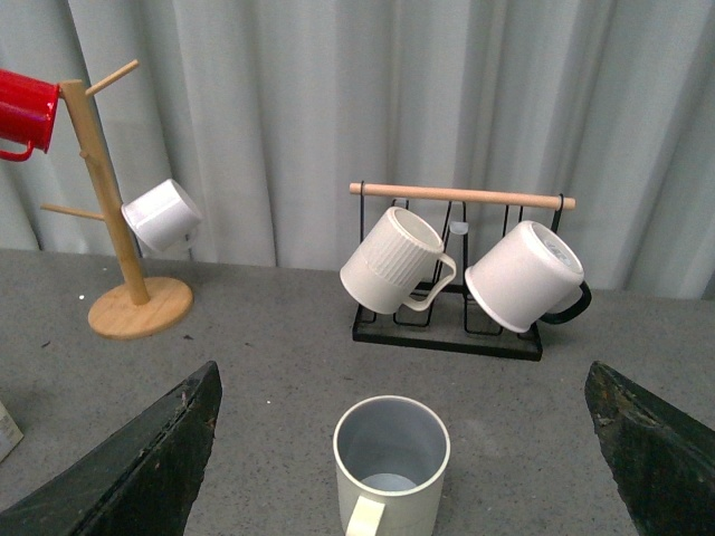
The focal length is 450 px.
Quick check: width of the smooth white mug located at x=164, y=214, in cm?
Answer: The smooth white mug located at x=164, y=214: about 7.7 centimetres.
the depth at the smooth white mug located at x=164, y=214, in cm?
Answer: Roughly 52.4 centimetres.
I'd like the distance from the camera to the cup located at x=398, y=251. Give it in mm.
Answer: About 463 millimetres from the camera.
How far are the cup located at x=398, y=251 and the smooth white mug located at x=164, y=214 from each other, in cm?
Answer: About 28.1 centimetres.
